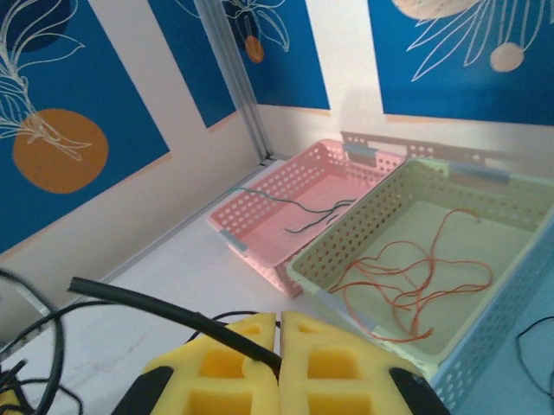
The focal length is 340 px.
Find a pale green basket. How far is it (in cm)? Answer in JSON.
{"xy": [404, 209], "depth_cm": 55.8}
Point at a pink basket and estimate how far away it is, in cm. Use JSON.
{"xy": [333, 172], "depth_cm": 71.4}
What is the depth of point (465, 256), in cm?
45.5
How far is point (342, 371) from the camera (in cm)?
7.3
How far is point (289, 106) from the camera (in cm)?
78.1
